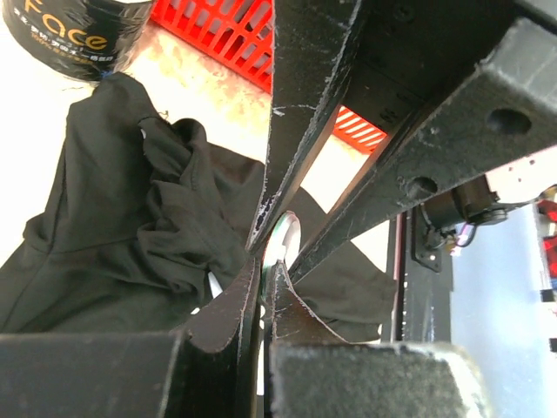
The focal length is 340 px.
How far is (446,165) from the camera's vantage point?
0.087 metres

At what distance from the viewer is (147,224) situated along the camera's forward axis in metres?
0.268

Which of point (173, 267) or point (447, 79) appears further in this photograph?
point (173, 267)

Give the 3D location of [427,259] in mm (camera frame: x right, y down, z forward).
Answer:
(230, 77, 541)

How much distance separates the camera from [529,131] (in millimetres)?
68

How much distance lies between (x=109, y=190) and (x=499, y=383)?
67.0cm

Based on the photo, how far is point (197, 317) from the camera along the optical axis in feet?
0.280

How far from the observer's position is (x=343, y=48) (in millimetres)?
79

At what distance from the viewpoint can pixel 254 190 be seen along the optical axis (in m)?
0.375

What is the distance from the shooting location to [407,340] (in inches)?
18.32

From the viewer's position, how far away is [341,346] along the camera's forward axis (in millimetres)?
33

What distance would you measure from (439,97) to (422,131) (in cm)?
1.0

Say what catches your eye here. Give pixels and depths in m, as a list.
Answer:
- dark jar (75, 38): 0.259 m

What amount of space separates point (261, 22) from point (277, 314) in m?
0.333

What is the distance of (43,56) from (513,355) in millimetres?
832

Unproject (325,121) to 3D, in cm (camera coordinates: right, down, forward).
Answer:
(1.5, -3.2, 11.8)

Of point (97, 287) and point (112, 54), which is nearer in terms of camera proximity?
point (97, 287)

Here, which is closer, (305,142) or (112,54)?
(305,142)
